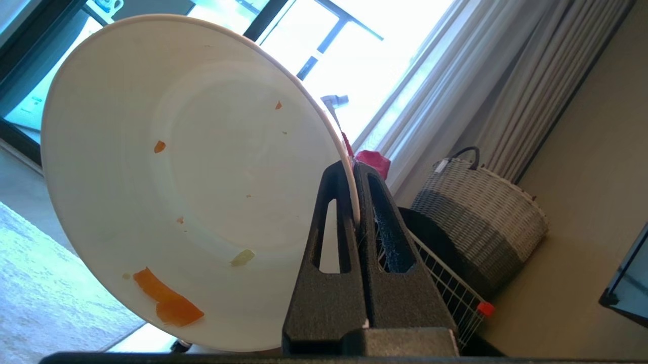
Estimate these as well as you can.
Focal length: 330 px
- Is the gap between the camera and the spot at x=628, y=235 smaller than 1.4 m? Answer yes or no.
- yes
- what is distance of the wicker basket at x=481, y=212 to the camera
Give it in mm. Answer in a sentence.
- From the viewpoint of this photo, the wicker basket at x=481, y=212 is 930 mm away.
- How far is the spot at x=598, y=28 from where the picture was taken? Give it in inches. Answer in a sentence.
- The spot at x=598, y=28 sits 51.3 in from the camera.
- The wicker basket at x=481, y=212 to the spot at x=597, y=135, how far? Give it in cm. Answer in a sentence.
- The distance of the wicker basket at x=481, y=212 from the spot at x=597, y=135 is about 53.5 cm.
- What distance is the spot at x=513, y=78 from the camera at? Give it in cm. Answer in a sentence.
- Along the camera's viewing axis, the spot at x=513, y=78 is 131.0 cm out.
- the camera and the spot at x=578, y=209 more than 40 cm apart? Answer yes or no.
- yes
